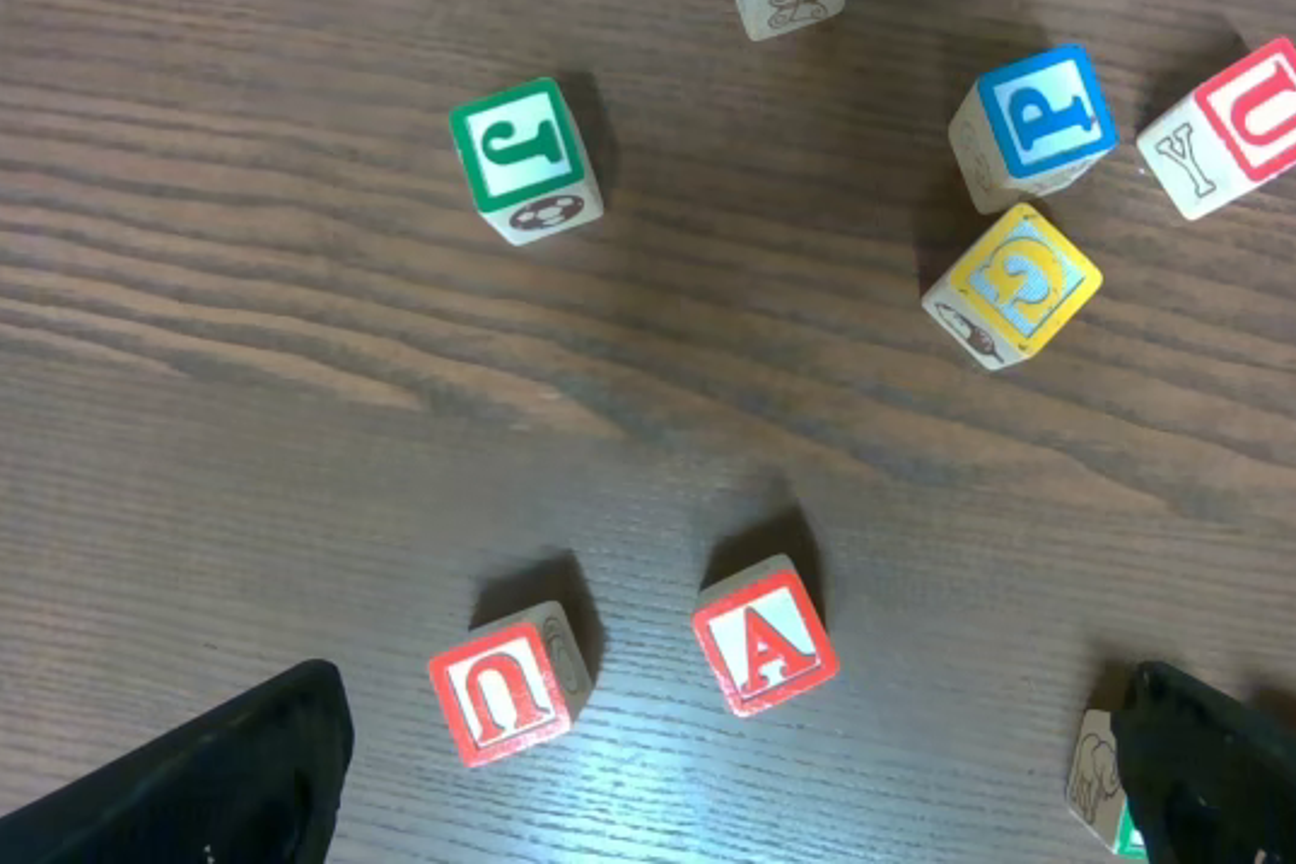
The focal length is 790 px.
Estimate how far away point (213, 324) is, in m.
0.24
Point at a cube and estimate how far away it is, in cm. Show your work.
Pixel: (768, 645)
Edges: (734, 578), (791, 698)
Size in the image = √((791 - 734)² + (698 - 578)²) = 133 px
True size ≈ 3.4 cm
Depth = focal length × true size / size in the image = 790 × 3.4 / 133 = 20.2 cm
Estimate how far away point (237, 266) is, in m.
0.24
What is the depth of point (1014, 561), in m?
0.23
